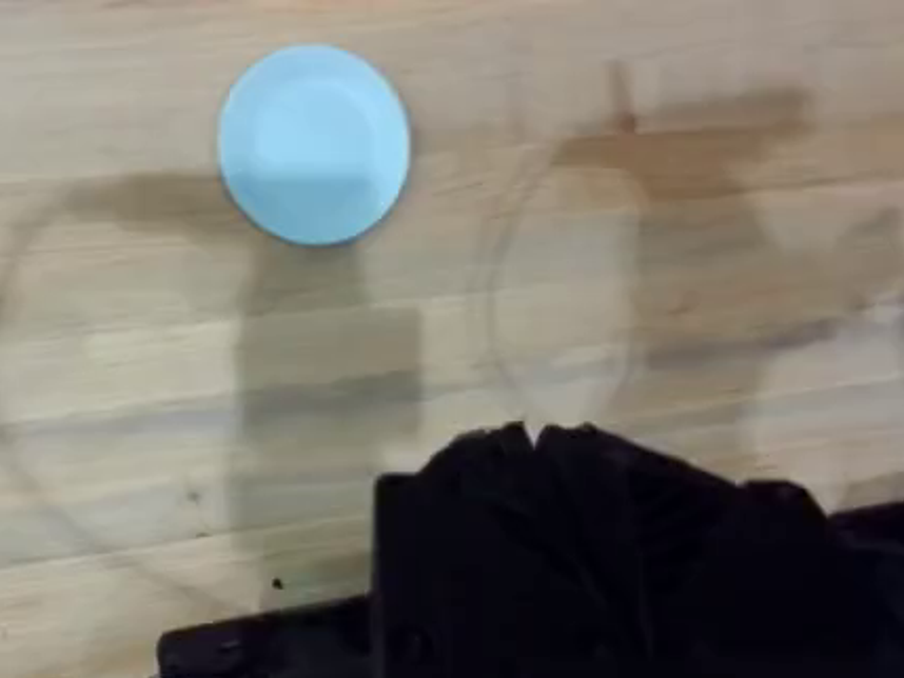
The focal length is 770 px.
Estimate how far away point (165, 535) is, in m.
0.492
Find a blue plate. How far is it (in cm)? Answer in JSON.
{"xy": [312, 144], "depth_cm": 46.4}
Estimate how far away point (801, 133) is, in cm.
52.5
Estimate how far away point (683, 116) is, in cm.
50.7
